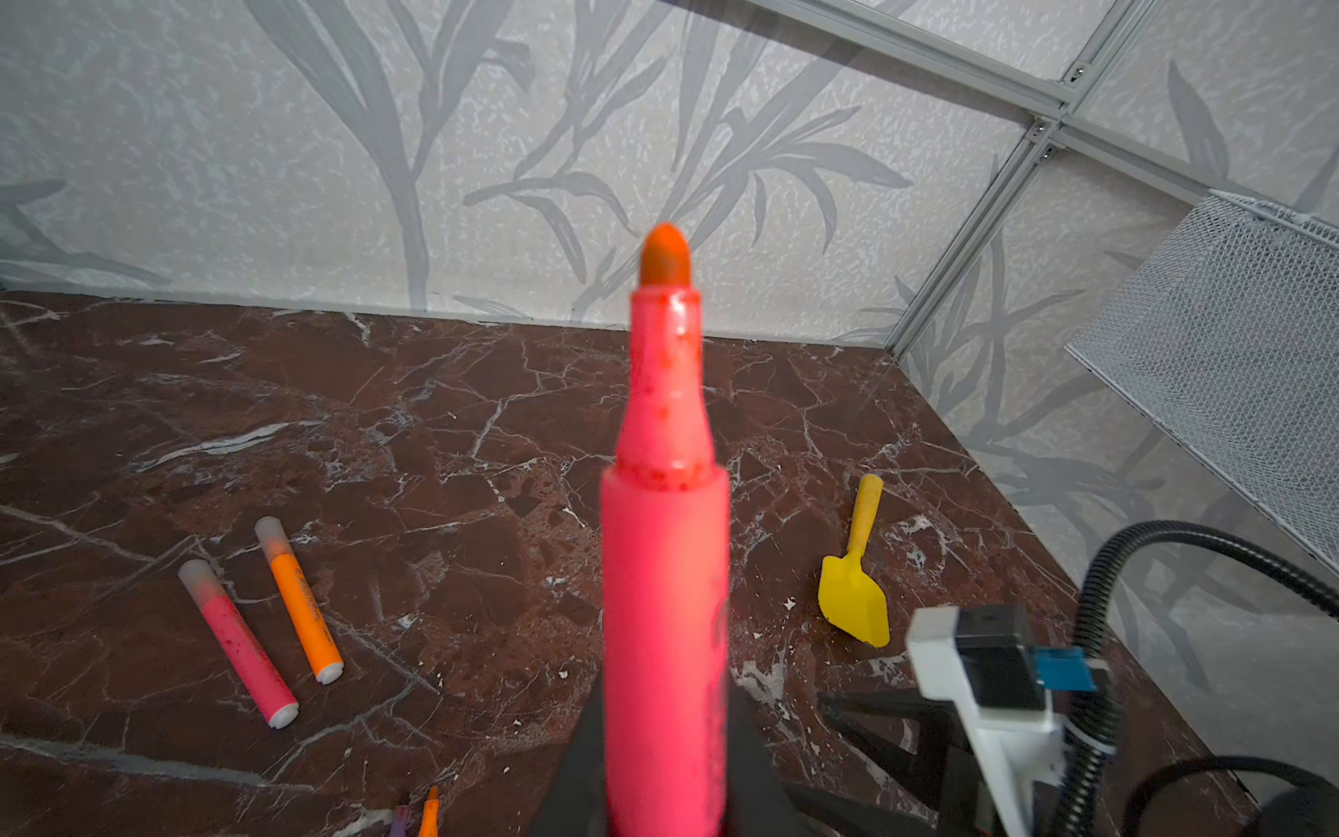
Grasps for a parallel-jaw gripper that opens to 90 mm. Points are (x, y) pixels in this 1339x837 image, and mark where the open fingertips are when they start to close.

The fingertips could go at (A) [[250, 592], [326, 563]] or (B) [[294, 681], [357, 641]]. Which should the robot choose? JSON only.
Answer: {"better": "A", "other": "off_balance"}

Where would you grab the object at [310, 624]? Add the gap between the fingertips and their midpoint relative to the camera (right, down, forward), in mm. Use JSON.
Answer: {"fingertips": [[266, 613], [328, 581]], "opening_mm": 38, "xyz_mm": [-269, 123, 342]}

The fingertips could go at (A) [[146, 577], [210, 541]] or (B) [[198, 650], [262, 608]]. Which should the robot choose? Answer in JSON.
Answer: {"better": "B", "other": "misses"}

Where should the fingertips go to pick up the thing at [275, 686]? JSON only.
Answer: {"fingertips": [[202, 665], [272, 620]]}

